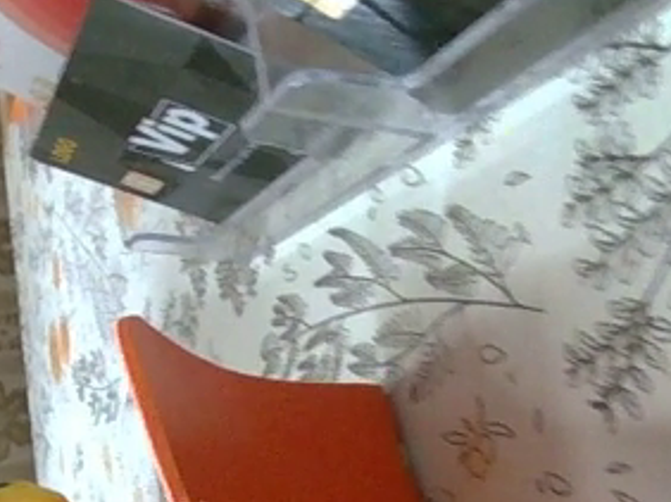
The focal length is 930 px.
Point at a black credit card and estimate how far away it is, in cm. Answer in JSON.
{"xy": [153, 98], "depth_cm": 18.0}
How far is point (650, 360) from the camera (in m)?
0.115
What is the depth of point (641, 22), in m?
0.111
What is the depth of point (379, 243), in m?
0.176
